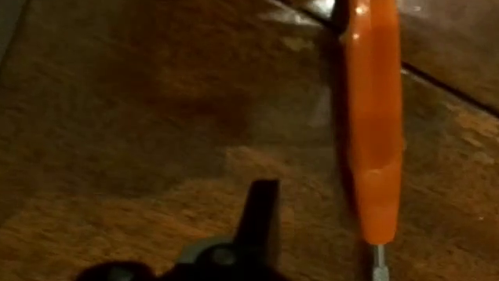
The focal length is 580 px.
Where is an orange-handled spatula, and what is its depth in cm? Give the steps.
Location: (374, 106)
Opposite edges: (346, 123), (403, 121)
Apparent span = sqrt((403 - 346)**2 + (123 - 121)**2) = 57 px
True span ~ 1.8 cm
Depth = focal length * true span / apparent span = 580 * 1.8 / 57 = 18.3 cm
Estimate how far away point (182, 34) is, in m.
0.167
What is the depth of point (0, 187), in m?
0.171
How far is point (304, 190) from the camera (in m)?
0.196
